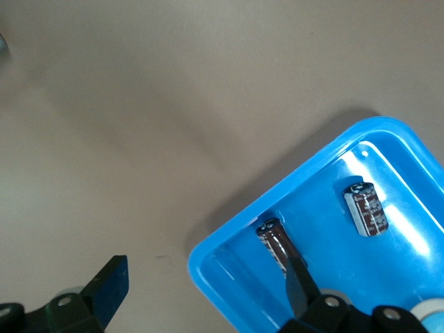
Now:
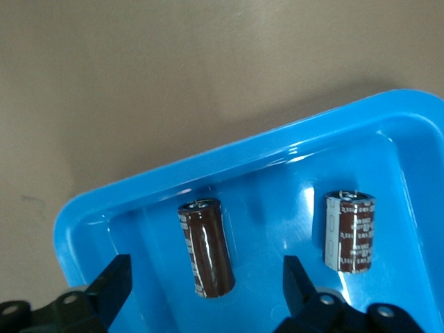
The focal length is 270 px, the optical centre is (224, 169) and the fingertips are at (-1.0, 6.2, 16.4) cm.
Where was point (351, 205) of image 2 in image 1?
[360, 195]
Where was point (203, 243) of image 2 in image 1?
[279, 248]
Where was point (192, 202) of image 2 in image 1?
[262, 225]
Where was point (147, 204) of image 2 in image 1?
[235, 236]
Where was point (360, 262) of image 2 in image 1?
[379, 226]
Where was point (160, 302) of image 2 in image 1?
[262, 290]
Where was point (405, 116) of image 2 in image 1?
[372, 134]
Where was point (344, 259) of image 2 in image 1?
[369, 228]
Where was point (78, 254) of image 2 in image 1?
[208, 281]
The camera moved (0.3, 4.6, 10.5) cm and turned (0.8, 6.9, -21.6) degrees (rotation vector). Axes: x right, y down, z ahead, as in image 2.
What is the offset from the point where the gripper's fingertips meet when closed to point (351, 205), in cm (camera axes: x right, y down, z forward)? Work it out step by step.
Same point in image 1: (360, 195)
Lens distortion: small
Corrected for the turn = (360, 195) rotated by (-0.8, -6.9, 21.6) degrees = (304, 238)
Parallax in x = 304 − 351 = -47 px
Pixels from centre = 304 − 224 = 80 px
Depth = (focal length × move right − pixels from centre × move ahead) ÷ parallax = (270 × 0.3 − 80 × 10.5) ÷ (-47) = (81 − 840) ÷ (-47) = -759 ÷ (-47) = 16.1 cm
Right of the camera = (x − centre x) × depth ÷ focal length = (351 − 224) × 16.1 ÷ 270 = 7.6 cm
Down from the camera = (y − centre y) × depth ÷ focal length = (205 − 169) × 16.1 ÷ 270 = 2.1 cm
From the fingertips = (right, down, depth) − fingertips = (7.6, 2.1, 16.1) − (-1.0, 6.2, 16.4) = (8.6, -4.1, -0.3) cm
Between the fingers? no
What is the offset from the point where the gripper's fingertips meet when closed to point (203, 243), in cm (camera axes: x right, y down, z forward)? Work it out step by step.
Same point in image 1: (279, 248)
Lens distortion: small
Corrected for the turn = (279, 248) rotated by (-0.8, -6.9, 21.6) degrees = (213, 260)
Parallax in y = 260 − 243 = 17 px
Pixels from centre = 260 − 169 = 91 px
Depth = (focal length × move down − pixels from centre × move ahead) ÷ parallax = (270 × 4.6 − 91 × 10.5) ÷ 17 = (1242 − 955.5) ÷ 17 = 286.5 ÷ 17 = 16.9 cm
Right of the camera = (x − centre x) × depth ÷ focal length = (203 − 224) × 16.9 ÷ 270 = -1.3 cm
Down from the camera = (y − centre y) × depth ÷ focal length = (243 − 169) × 16.9 ÷ 270 = 4.6 cm
From the fingertips = (right, down, depth) − fingertips = (-1.3, 4.6, 16.9) − (-1.0, 6.2, 16.4) = (-0.3, -1.6, 0.5) cm
Between the fingers? maybe
